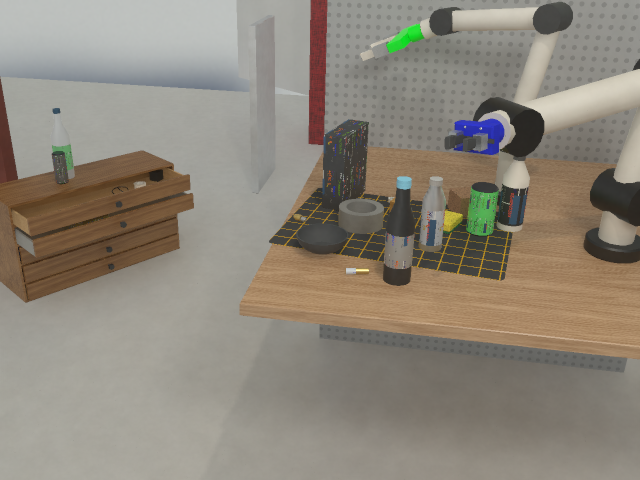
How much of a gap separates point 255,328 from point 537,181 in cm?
125.8

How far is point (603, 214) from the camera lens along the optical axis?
1619 mm

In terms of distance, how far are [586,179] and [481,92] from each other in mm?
425

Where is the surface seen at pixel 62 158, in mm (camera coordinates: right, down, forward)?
(-1079, -341, 2912)

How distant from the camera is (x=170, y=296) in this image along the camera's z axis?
2.987m

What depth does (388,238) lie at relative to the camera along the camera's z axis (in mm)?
1449

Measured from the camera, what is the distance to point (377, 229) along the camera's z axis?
1728 millimetres

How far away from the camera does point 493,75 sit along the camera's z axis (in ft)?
7.191

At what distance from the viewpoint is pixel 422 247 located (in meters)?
1.637

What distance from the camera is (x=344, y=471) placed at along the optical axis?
6.805 feet

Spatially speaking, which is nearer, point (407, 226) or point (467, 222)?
point (407, 226)

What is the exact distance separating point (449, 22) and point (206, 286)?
1.670m

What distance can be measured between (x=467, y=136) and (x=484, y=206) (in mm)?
347

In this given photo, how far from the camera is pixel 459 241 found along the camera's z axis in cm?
168.7

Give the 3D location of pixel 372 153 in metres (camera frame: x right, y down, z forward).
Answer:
(0.173, -0.285, 2.290)

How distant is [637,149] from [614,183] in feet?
0.294

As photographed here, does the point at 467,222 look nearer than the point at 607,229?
No

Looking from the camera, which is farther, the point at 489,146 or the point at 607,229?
the point at 607,229

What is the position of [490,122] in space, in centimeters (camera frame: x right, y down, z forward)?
(34.2, -23.6, 139.4)

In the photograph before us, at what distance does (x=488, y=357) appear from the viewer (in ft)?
8.611

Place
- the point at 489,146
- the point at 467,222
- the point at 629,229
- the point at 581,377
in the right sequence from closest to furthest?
the point at 489,146
the point at 629,229
the point at 467,222
the point at 581,377

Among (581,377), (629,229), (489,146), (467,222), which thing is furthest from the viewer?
(581,377)

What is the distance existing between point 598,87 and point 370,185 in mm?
728
